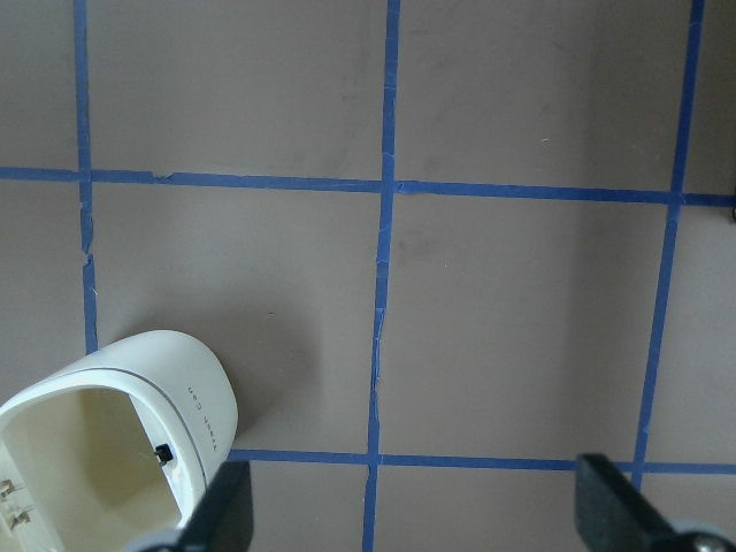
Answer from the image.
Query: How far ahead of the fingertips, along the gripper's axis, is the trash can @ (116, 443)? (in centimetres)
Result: 27
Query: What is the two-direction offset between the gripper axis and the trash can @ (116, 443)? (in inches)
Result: left by 9, then down by 4
